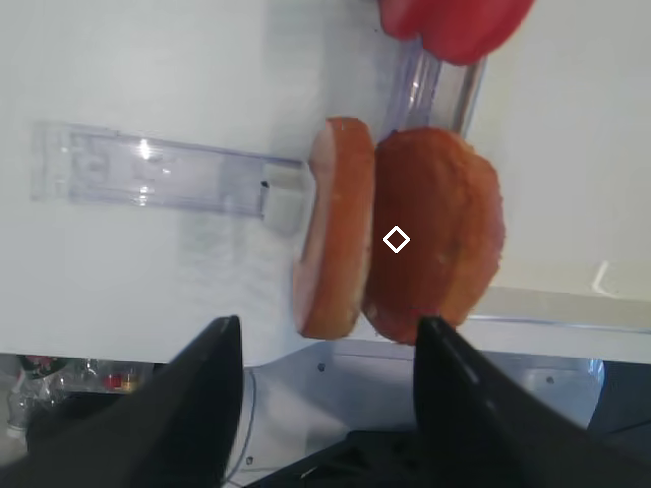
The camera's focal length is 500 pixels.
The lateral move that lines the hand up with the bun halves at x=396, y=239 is 3.1 cm to the right.
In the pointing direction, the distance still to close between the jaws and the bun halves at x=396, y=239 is 9.5 cm.
